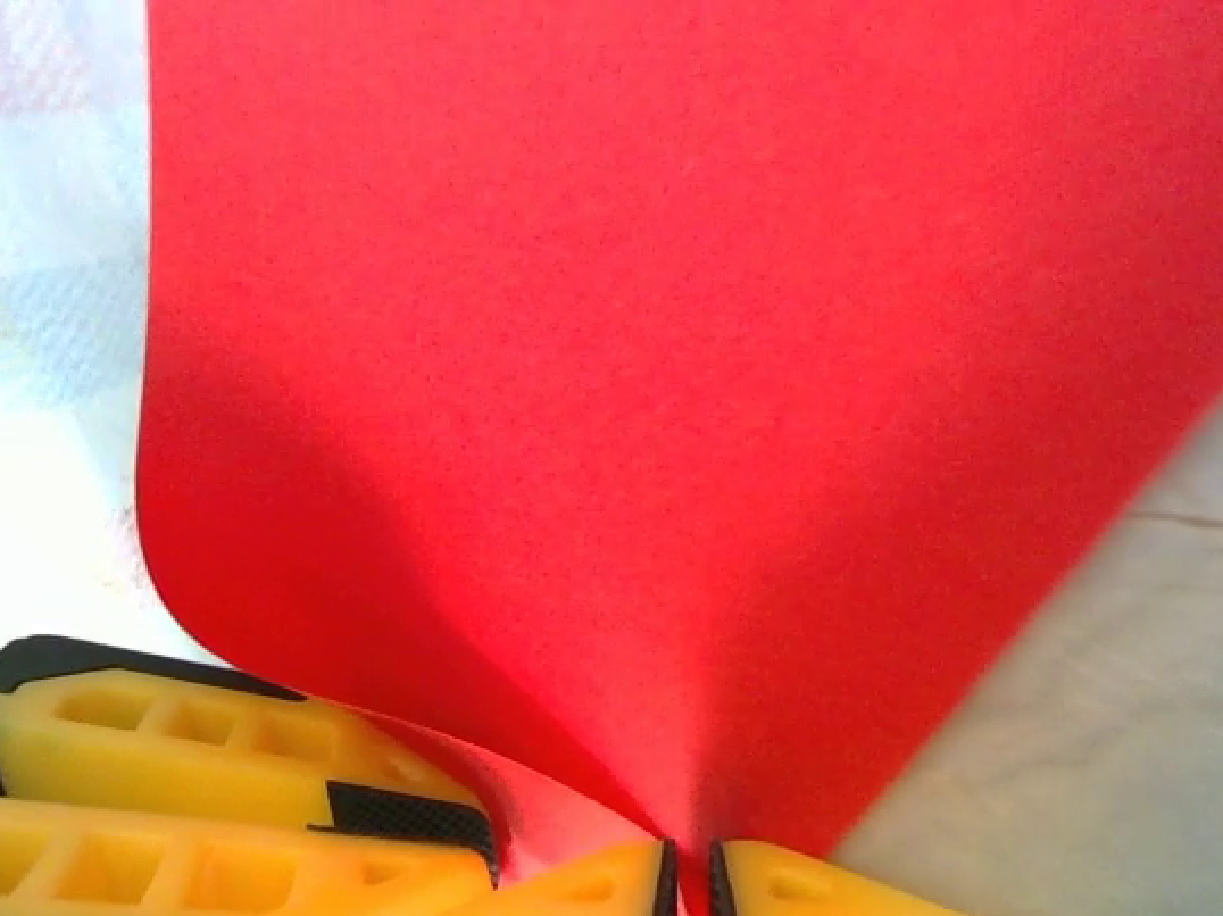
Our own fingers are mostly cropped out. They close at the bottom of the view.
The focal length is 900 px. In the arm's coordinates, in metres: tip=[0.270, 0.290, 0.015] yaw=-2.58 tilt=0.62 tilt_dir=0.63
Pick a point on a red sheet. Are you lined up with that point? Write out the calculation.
Red sheet: at (651, 380)
Where the gripper would land if lowered vertically: (708, 866)
Error right in the picture ~ -0.007 m
Error up in the picture ~ 0.051 m
Picture right, in the arm's axes = (cos(yaw), sin(yaw)) = (cos(-2.58), sin(-2.58)) = (-0.846, -0.533)
Picture up, in the arm's axes = (-sin(yaw), cos(yaw)) = (0.533, -0.846)
Move = error right * picture right + error up * picture up = -0.007 * (-0.846, -0.533) + 0.051 * (0.533, -0.846) = (0.033, -0.039) m
New position = tip + move = (0.270, 0.290) + (0.033, -0.039) = (0.303, 0.251) m
Length of the move = sqrt(0.033**2 + (-0.039)**2) = 0.051 m
Lined up (within 0.02 m)? 0.051 >= 0.02, so no
